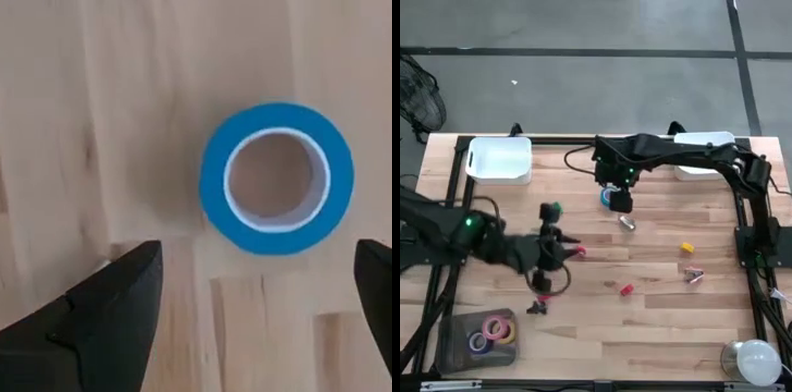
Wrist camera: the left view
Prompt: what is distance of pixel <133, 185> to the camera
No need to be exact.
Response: 19 cm

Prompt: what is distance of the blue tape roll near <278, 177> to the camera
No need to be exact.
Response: 19 cm

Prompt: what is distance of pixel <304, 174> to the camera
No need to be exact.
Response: 18 cm

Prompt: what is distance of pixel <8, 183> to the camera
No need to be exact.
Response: 19 cm

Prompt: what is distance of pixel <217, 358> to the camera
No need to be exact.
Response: 20 cm

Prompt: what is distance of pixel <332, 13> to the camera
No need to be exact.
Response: 17 cm

